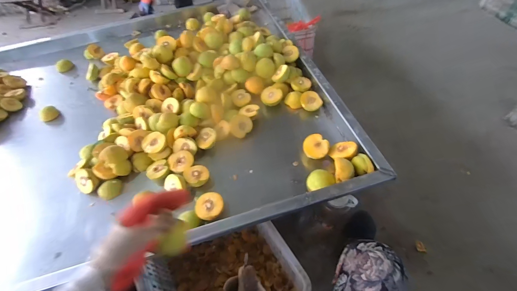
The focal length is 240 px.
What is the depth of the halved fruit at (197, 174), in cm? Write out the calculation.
Opposite edges: (182, 174), (209, 174)
Actual span ≈ 6.8 cm
Span in pixels = 209 - 182 = 27 px
Distance = focal length × actual span / span in pixels = 240 × 6.8 / 27 = 60.4 cm
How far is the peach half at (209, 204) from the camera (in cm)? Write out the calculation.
Opposite edges: (194, 206), (224, 206)
Actual span ≈ 6.6 cm
Span in pixels = 224 - 194 = 30 px
Distance = focal length × actual span / span in pixels = 240 × 6.6 / 30 = 52.8 cm
